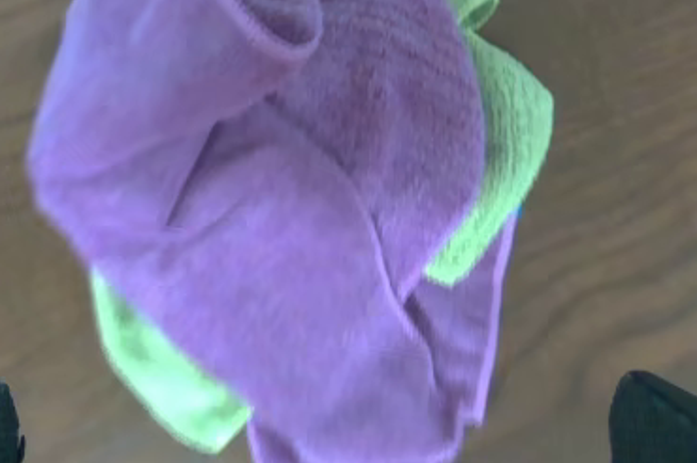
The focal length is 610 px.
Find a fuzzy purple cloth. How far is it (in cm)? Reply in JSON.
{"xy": [255, 157], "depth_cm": 22.8}
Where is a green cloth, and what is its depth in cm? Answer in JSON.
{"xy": [187, 399], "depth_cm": 24.9}
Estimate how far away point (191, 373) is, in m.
0.24
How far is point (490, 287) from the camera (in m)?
0.27
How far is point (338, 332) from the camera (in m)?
0.24
